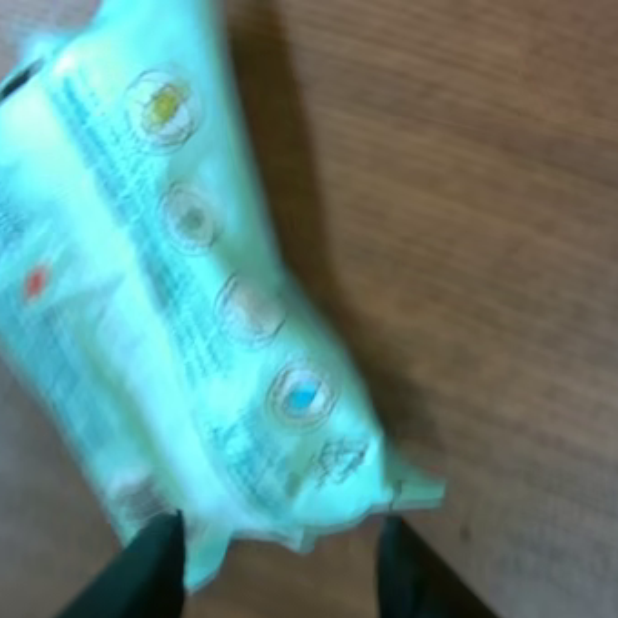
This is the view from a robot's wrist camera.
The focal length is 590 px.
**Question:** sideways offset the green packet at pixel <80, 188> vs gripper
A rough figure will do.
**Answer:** 4 cm to the left

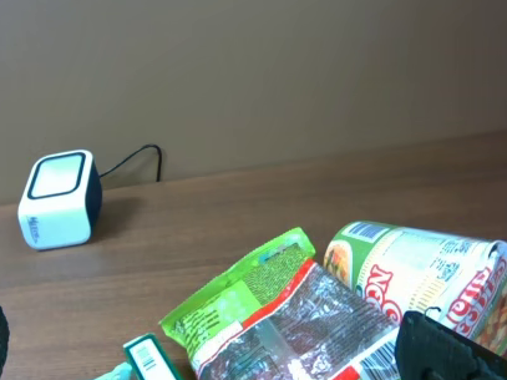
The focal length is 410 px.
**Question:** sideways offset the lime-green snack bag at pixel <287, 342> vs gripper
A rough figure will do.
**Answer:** 5 cm to the right

